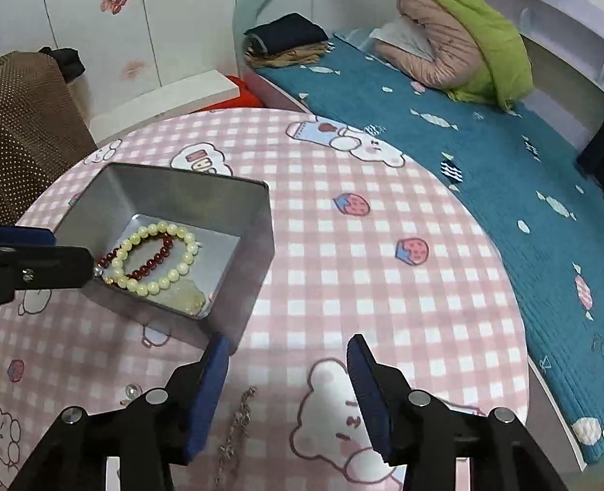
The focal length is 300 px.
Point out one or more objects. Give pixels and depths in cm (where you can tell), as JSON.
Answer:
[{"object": "silver chain", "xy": [228, 455]}, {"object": "checked tablecloth", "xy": [432, 289], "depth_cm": 21.1}]

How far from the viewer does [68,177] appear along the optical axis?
0.291 metres

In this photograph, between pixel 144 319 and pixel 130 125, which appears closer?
pixel 144 319

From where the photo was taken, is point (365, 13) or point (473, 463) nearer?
point (473, 463)

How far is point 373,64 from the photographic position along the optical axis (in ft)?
3.721

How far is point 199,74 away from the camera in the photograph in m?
1.154

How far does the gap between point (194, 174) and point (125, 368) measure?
142mm

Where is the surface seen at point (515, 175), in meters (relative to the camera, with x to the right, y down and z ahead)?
(0.665, -0.228, 0.742)

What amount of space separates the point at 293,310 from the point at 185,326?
0.081 metres

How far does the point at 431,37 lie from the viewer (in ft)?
3.005

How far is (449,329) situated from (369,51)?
145.5 cm

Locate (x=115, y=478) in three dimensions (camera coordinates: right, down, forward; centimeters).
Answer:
(-12.1, 15.1, 12.2)

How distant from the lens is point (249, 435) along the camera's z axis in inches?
5.94

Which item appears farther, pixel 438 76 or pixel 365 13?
pixel 365 13

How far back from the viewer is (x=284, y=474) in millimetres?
137

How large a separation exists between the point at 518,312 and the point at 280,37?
4.033 feet

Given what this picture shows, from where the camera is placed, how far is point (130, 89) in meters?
1.038

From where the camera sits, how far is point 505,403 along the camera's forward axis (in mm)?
156
